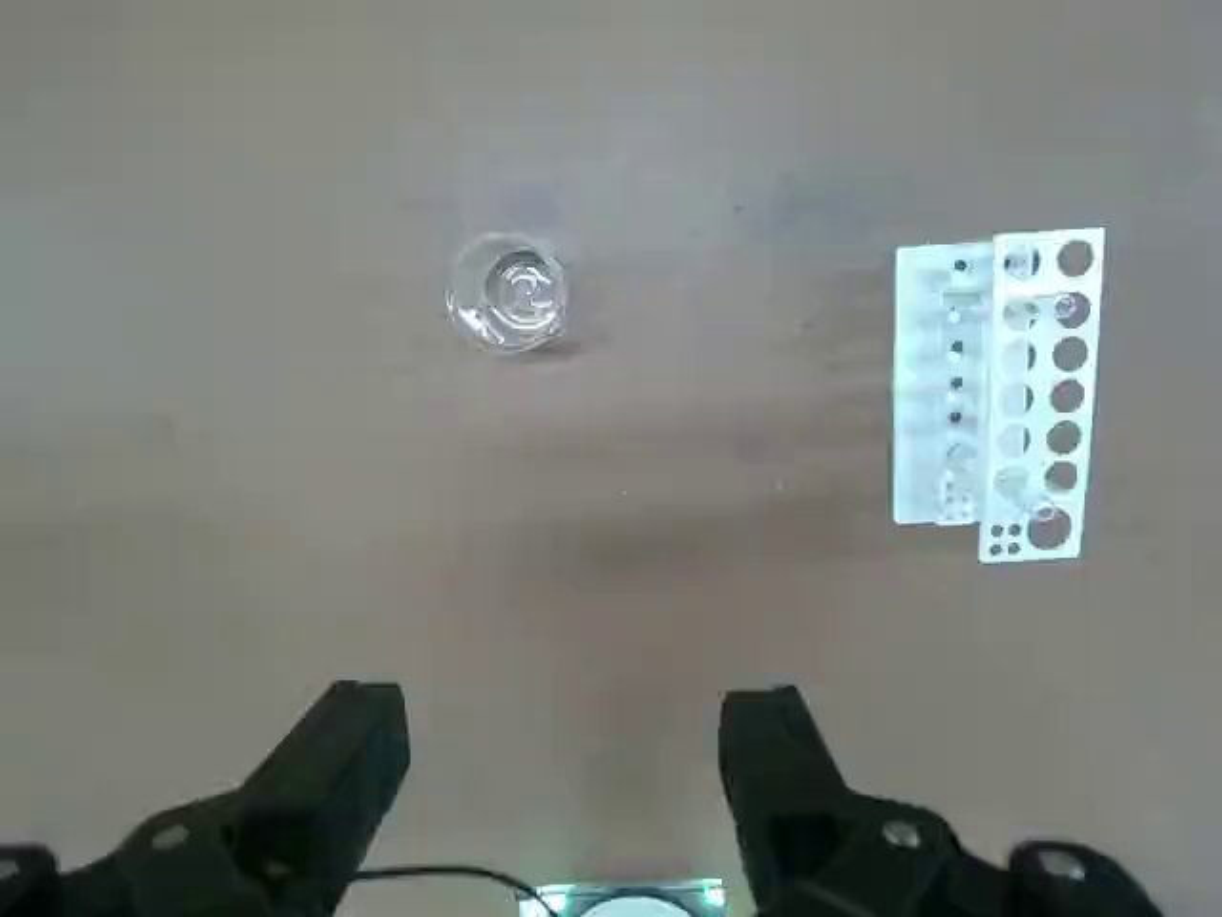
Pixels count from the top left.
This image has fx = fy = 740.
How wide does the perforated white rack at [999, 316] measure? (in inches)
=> About 5.4in across.
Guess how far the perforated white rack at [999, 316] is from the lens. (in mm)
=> The perforated white rack at [999, 316] sits about 475mm away.
